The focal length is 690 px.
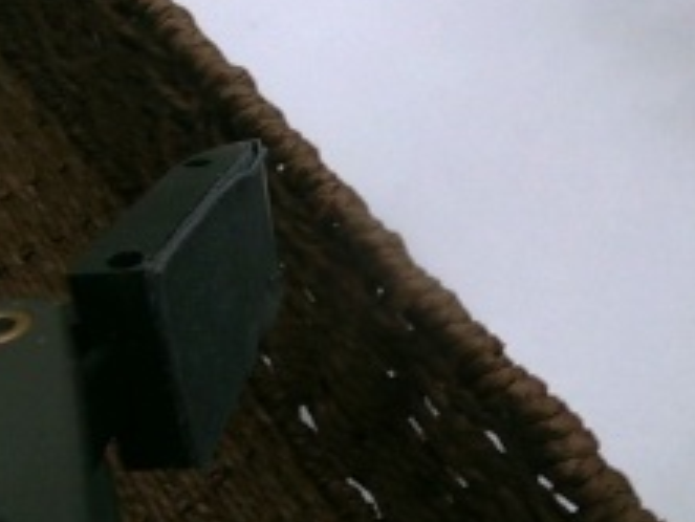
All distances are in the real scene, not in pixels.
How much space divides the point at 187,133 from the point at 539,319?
15.7 cm

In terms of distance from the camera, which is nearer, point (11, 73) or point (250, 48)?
point (11, 73)

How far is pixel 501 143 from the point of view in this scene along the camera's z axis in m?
0.318

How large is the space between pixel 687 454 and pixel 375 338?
0.164 m

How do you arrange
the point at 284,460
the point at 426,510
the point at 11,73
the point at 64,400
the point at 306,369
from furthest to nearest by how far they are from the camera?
the point at 11,73 > the point at 284,460 > the point at 306,369 > the point at 426,510 > the point at 64,400

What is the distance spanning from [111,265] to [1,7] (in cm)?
23.2

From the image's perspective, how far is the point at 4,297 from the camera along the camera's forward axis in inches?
9.48

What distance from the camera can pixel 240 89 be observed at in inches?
5.80

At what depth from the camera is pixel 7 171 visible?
0.880 feet

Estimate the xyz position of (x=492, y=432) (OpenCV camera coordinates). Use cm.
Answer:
(2.7, 3.2, 12.5)

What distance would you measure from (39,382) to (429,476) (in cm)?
11.0

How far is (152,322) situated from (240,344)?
0.022 meters

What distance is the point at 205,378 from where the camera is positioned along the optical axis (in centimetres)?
9.0

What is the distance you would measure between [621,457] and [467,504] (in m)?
0.115

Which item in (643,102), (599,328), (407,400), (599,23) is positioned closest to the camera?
(407,400)

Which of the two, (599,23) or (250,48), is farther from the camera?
(599,23)

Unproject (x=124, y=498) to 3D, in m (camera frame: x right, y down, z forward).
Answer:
(-0.063, 0.069, 0.210)

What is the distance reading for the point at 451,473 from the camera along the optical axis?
150 mm

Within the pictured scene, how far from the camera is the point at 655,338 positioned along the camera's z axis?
0.881ft

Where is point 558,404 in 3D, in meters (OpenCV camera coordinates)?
(0.036, 0.025, 0.113)

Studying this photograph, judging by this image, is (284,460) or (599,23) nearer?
(284,460)

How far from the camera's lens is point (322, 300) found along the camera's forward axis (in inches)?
6.28

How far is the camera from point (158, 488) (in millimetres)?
212
